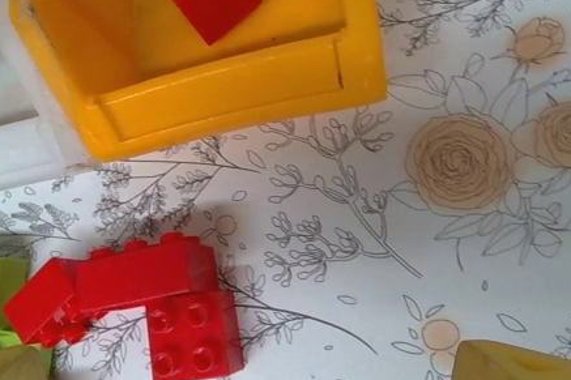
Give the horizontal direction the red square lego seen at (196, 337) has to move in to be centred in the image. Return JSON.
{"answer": "right"}
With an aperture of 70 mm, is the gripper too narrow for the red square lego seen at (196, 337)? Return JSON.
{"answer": false}
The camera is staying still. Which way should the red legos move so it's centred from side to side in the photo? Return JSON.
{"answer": "right"}
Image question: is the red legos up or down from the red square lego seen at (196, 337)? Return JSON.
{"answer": "up"}
